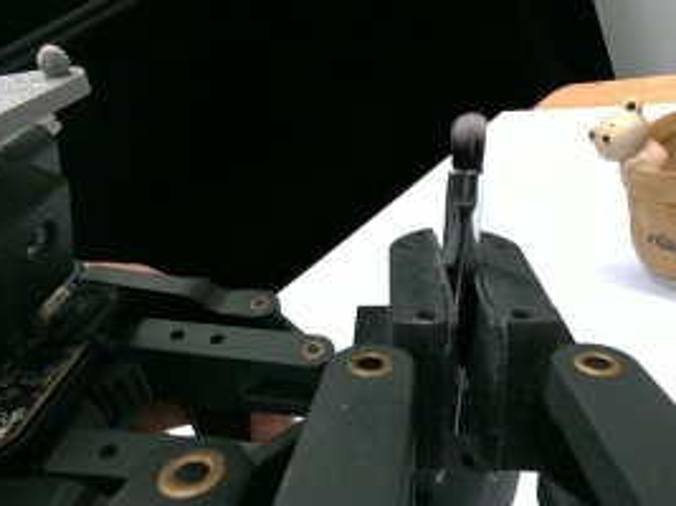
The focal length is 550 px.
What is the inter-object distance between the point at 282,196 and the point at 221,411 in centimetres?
107.8

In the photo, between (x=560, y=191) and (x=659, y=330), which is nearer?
(x=659, y=330)

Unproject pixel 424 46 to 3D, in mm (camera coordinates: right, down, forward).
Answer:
(204, -485, 1265)

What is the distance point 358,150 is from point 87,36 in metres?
0.564

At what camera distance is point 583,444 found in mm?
59

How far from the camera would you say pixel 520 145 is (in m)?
0.547

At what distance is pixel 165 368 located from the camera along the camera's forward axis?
0.459 feet

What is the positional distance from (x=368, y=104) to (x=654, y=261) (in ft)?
3.349

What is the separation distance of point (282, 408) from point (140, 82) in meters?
1.048

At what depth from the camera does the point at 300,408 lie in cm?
13.7

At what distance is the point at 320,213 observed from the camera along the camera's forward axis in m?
1.250

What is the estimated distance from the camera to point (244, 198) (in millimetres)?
1178

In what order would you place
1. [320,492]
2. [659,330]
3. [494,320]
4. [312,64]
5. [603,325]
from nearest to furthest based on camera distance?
1. [320,492]
2. [494,320]
3. [659,330]
4. [603,325]
5. [312,64]

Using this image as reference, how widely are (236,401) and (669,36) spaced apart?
5.486ft

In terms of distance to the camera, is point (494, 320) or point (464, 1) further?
point (464, 1)

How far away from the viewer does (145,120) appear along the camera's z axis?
1.076 meters

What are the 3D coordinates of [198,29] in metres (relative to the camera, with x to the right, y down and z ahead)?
(-0.263, -0.430, 1.078)

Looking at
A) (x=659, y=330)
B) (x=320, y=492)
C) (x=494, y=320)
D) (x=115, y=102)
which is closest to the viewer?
(x=320, y=492)

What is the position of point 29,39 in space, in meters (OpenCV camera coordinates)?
(-0.524, -0.367, 0.995)

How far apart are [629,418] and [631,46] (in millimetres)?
1752

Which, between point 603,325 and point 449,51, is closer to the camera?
point 603,325

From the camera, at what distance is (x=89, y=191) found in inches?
42.20

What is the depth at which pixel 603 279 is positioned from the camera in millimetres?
326
